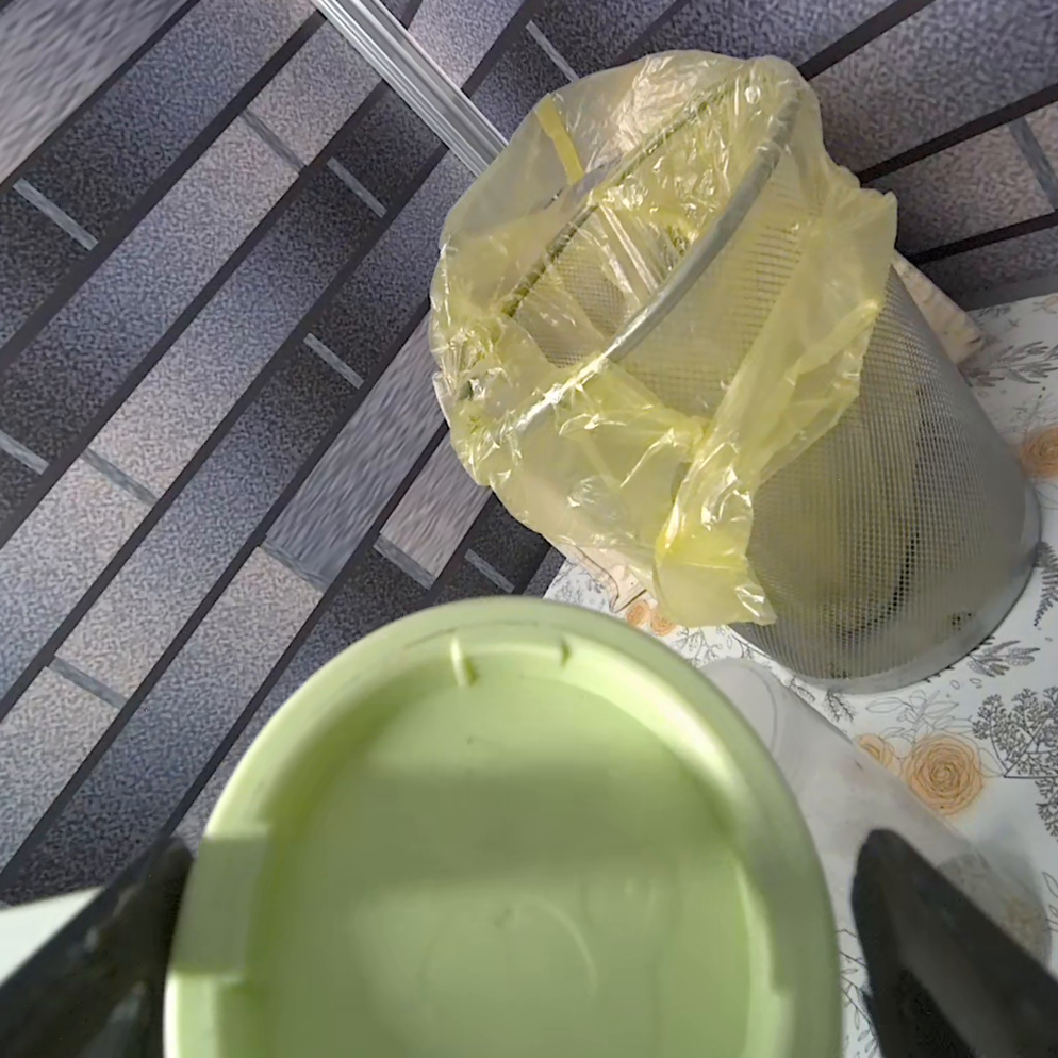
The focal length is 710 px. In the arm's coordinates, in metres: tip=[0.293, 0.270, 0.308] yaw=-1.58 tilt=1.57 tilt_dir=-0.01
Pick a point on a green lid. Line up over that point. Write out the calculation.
Green lid: pixel (509, 883)
Going straight down, the gripper lands at: (520, 874)
Offset right in the image ~ 0.000 m
Offset up in the image ~ -0.002 m
Image right, in the arm's axes = (cos(yaw), sin(yaw)) = (cos(-1.58), sin(-1.58)) = (-0.009, -1.000)
Image up, in the arm's axes = (-sin(yaw), cos(yaw)) = (1.000, -0.009)
Move = offset right * image right + offset up * image up = 0.000 * (-0.009, -1.000) + (-0.002) * (1.000, -0.009) = (-0.002, 0.000) m
Target = tip + move = (0.293, 0.270) + (-0.002, 0.000) = (0.291, 0.270) m
Distance to move = sqrt((-0.002)**2 + 0.000**2) = 0.002 m
Lined up to begin with (within 0.02 m)? 0.002 < 0.02, so yes
